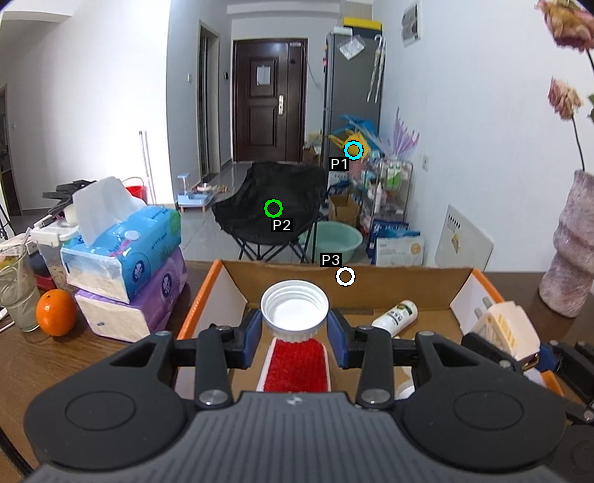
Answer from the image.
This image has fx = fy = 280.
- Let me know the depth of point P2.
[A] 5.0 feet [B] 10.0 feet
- A
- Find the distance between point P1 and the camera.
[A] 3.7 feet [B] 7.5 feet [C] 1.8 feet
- B
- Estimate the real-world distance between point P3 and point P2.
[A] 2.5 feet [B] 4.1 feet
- B
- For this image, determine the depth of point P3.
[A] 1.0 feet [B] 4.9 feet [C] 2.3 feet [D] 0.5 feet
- A
